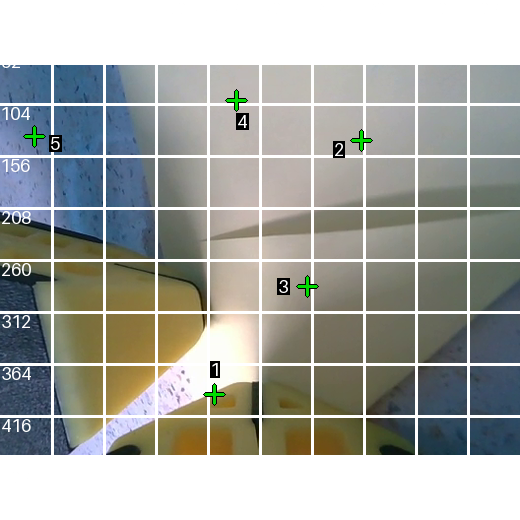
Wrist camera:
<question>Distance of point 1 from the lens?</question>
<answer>About 8.2 cm from the camera.</answer>
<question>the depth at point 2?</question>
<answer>It's 6.2 cm away.</answer>
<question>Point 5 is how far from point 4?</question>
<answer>Roughly 12.1 cm.</answer>
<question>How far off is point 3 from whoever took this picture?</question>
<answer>Point 3 sits about 7.7 cm away.</answer>
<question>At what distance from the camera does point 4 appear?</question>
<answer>The camera is 7.8 cm from point 4.</answer>
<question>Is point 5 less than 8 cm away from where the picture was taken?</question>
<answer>No</answer>
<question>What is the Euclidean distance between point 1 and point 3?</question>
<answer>That's roughly 3.1 cm.</answer>
